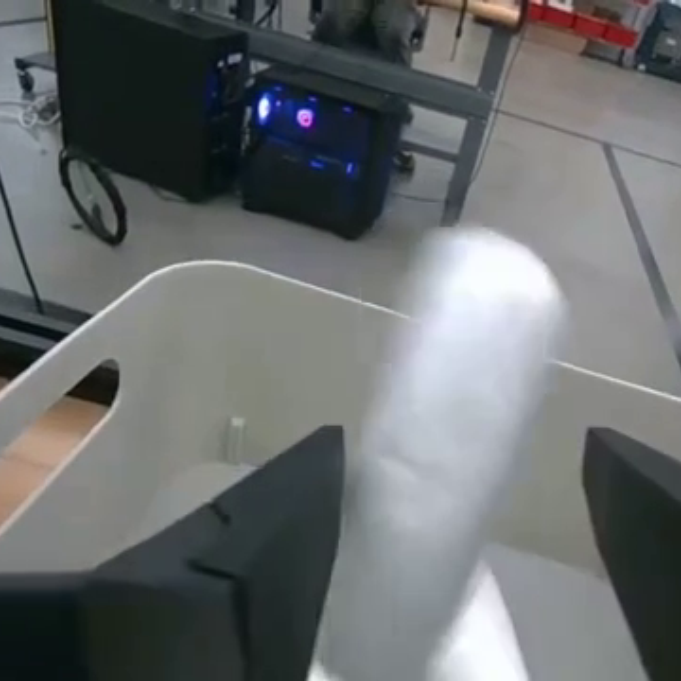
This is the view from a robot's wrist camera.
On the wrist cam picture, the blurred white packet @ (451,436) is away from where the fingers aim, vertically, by 0.2cm up.
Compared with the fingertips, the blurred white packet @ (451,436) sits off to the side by 0.4cm to the left.
